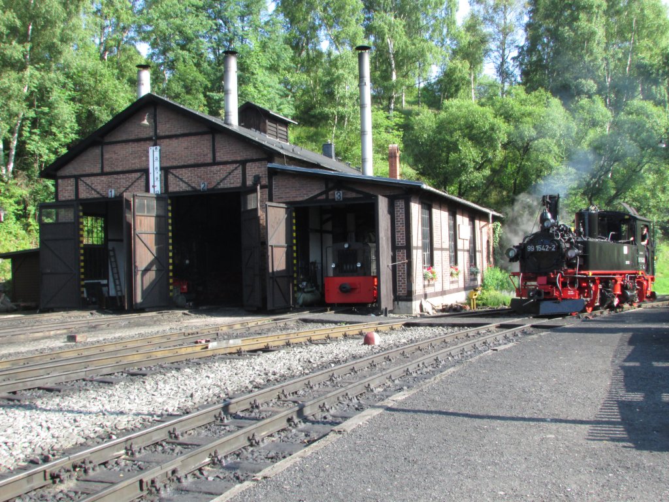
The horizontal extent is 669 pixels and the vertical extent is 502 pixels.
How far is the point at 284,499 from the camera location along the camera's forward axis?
12.9ft

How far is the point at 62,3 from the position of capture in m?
30.0

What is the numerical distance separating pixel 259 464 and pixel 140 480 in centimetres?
96

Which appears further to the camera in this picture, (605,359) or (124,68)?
(124,68)

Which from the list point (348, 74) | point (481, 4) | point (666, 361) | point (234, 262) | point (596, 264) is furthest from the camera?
point (481, 4)

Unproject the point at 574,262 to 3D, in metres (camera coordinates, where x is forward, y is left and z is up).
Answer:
(15.31, -6.11, -0.29)

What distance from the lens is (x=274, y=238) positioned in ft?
58.2

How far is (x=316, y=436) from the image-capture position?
5.27 meters

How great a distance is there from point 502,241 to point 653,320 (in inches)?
706

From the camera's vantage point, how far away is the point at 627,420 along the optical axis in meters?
5.61

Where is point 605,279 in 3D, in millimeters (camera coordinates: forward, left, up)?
(16828, -7587, -794)

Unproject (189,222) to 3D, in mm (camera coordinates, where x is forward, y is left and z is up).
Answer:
(23734, 5704, 1120)

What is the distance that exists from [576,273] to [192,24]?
1335 inches

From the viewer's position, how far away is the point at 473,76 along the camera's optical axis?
54.9m

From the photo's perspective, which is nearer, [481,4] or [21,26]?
[21,26]

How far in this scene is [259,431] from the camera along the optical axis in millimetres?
5172

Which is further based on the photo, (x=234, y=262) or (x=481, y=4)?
(x=481, y=4)

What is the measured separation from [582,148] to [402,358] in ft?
81.5

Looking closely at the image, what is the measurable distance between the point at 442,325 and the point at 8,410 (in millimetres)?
9644

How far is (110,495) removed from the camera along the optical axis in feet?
12.2

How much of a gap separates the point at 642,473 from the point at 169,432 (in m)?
3.66

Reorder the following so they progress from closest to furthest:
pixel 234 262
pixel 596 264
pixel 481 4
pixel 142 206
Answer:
pixel 596 264 → pixel 142 206 → pixel 234 262 → pixel 481 4

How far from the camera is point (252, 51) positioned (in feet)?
133
